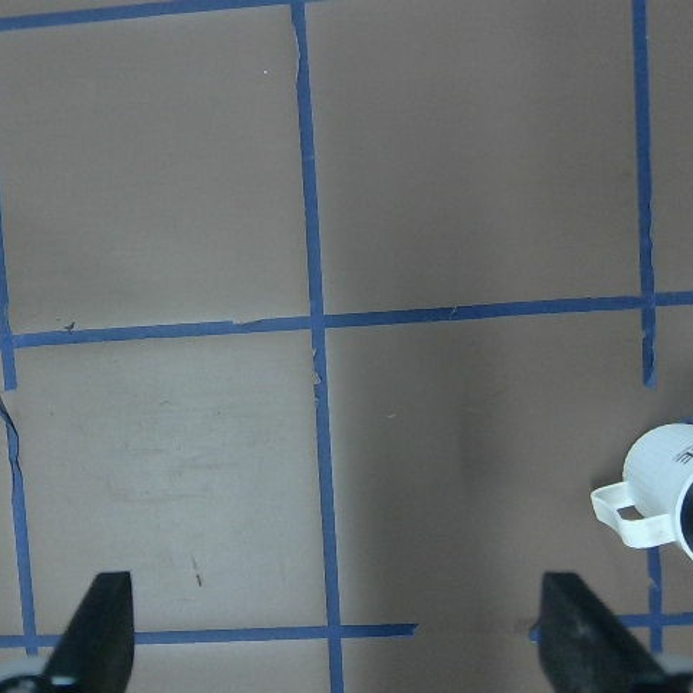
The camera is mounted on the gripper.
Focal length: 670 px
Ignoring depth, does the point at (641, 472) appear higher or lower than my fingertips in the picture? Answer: higher
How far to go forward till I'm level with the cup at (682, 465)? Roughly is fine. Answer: 261 mm
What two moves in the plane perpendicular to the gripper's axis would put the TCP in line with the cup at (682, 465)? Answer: right by 240 mm, then down by 46 mm
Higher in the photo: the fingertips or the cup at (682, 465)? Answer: the cup at (682, 465)
